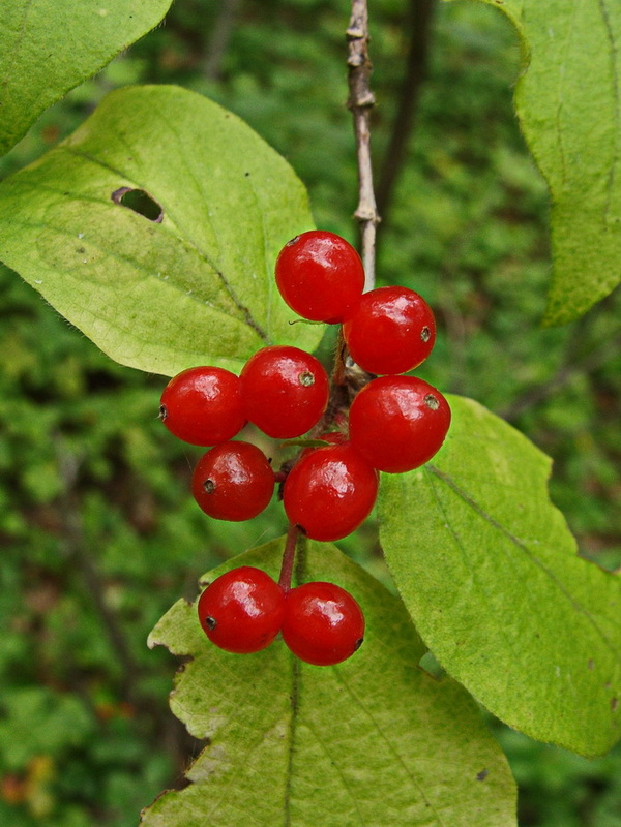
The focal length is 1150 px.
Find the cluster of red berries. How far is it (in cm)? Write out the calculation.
Position in the image: (294, 414)
Opposite edges: (250, 649), (356, 252)
Size in the image = sqrt((356 - 250)^2 + (649 - 252)^2) = 411 px
True size ≈ 3.0 cm
Depth = focal length * true size / size in the image = 1150 * 3.0 / 411 = 8.4 cm
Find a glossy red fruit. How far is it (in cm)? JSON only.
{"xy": [398, 423], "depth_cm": 8.0}
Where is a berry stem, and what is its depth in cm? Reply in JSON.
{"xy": [289, 557], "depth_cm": 8.7}
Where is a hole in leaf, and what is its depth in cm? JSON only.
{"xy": [139, 203], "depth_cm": 9.5}
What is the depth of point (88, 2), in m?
0.08
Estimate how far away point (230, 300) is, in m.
0.10
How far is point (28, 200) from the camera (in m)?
0.09
